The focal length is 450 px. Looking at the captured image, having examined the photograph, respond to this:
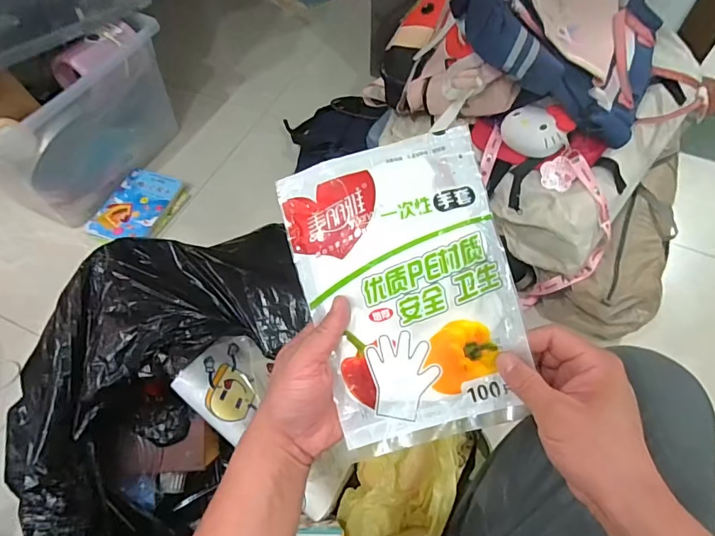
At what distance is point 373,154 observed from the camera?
1.145ft

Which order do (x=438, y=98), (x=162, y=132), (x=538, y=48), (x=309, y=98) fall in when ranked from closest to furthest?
(x=538, y=48)
(x=438, y=98)
(x=162, y=132)
(x=309, y=98)

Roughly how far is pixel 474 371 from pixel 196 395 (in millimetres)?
515

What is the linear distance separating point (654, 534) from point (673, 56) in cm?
114.0

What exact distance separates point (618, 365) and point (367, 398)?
17.9cm

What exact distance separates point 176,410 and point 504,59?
2.619 feet

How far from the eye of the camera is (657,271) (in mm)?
897

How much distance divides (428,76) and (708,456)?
827 millimetres

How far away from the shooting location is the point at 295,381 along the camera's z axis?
319 mm

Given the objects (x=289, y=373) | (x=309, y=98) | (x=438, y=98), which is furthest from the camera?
(x=309, y=98)

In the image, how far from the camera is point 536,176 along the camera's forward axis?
871 millimetres

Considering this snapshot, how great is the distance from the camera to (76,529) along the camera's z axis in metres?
0.602

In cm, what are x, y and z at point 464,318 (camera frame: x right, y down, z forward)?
(8.0, 3.8, 33.6)

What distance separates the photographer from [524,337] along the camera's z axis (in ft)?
1.097

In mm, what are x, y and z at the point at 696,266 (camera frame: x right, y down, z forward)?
(733, -2, 977)

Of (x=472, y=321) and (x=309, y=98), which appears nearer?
(x=472, y=321)

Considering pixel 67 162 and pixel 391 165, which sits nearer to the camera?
pixel 391 165

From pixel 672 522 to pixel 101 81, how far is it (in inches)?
47.43

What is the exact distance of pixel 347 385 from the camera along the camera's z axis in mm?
352

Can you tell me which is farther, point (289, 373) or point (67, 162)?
point (67, 162)

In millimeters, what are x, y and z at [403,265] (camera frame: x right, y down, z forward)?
(35, -2, 339)

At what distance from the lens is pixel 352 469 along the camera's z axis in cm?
79.7

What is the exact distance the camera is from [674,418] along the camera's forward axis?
0.429 meters
